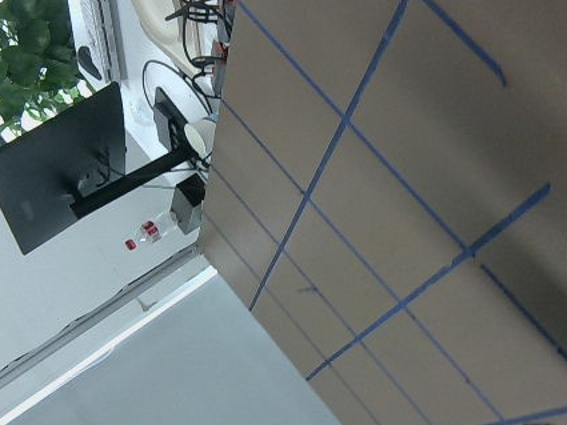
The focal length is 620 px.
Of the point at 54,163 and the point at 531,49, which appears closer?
the point at 531,49

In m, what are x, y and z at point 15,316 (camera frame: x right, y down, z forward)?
(-1.150, 0.447, 2.649)

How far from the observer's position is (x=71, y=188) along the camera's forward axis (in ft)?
4.74

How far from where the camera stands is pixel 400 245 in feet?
2.98

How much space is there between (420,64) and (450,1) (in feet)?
0.29

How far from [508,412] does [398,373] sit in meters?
0.27

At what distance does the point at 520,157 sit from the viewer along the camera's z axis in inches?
24.97

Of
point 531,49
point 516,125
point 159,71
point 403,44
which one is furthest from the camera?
point 159,71

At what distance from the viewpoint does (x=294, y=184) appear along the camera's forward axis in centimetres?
107.3

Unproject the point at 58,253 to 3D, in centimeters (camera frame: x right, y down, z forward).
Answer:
(-101.6, 18.7, 278.6)

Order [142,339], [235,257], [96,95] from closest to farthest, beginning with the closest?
[96,95] < [235,257] < [142,339]

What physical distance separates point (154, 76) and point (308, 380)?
2.848 feet

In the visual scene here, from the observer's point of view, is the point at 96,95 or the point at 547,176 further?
the point at 96,95

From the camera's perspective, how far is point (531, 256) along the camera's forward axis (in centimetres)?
70.1

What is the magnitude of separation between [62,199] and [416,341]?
0.89 metres

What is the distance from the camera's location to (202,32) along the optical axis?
45.42 inches

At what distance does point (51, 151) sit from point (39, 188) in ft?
0.40

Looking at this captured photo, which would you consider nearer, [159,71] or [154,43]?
[154,43]

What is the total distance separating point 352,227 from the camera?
3.248 ft

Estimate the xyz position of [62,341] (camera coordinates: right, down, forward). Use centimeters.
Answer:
(-54.7, 32.0, 152.5)

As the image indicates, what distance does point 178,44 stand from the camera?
4.080 feet

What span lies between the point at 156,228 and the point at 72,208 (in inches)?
12.56

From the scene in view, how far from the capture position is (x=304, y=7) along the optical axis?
0.78 metres
